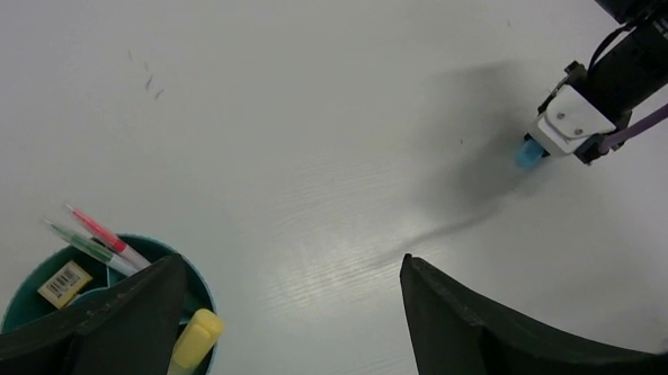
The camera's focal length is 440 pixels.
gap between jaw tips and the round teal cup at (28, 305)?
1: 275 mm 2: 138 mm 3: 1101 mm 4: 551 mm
1

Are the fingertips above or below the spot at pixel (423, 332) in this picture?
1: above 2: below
1

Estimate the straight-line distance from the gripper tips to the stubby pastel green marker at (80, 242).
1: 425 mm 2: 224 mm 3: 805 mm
2

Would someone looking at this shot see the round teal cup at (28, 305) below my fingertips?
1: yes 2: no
1

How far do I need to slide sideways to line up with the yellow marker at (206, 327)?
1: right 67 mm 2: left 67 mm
2

